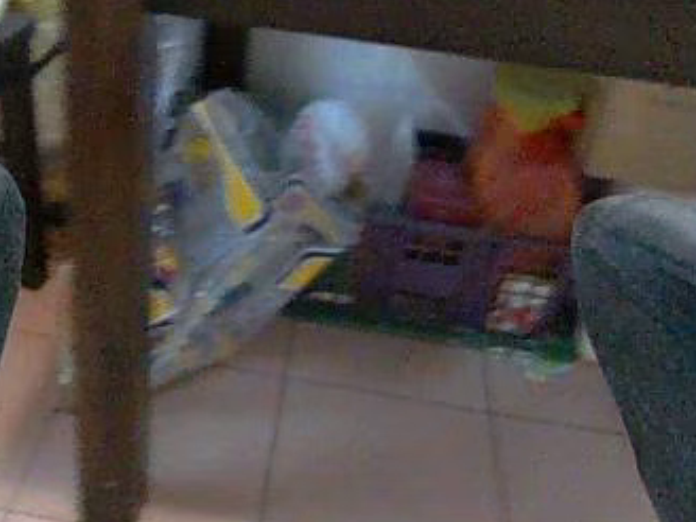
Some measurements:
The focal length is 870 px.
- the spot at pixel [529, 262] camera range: 114.8 cm
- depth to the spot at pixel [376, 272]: 117.6 cm
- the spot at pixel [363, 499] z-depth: 98.9 cm
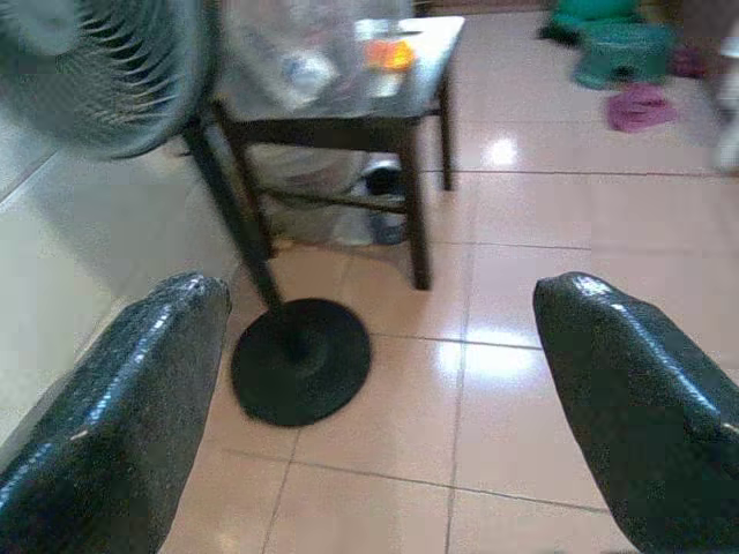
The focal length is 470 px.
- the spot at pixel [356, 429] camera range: 81.3 cm
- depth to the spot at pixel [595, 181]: 109.1 cm
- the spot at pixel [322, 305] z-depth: 95.6 cm
